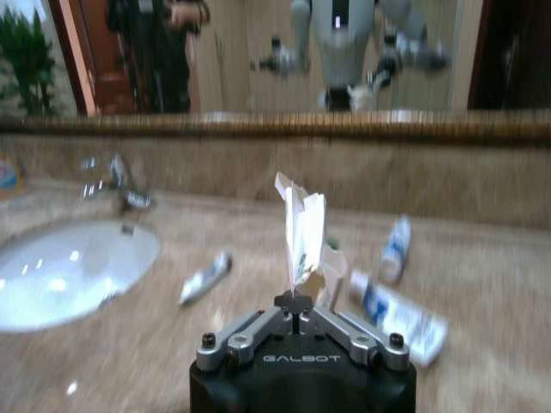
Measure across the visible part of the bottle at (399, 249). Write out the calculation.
Actual size ≈ 3.9 cm
Endpoints: (385, 246), (407, 252)
Size in pixels = √((407 − 385)² + (252 − 246)²) = 23 px
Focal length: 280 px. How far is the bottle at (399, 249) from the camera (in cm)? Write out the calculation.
Distance from the camera = focal length × actual size / size in pixels = 280 × 3.9 / 23 = 47.5 cm
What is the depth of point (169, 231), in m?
0.667
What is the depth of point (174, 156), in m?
0.805
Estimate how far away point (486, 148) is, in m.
0.537
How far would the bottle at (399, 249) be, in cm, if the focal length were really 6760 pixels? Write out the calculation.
Distance from the camera = focal length × actual size / size in pixels = 6760 × 3.9 / 23 = 1146.3 cm
